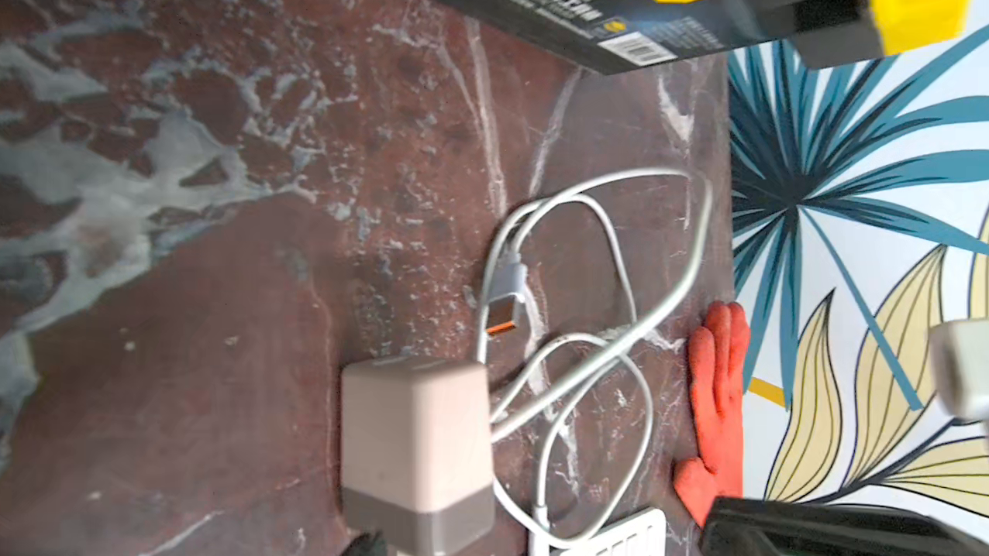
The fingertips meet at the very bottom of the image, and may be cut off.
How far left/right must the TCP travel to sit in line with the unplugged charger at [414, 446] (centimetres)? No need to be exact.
4 cm left
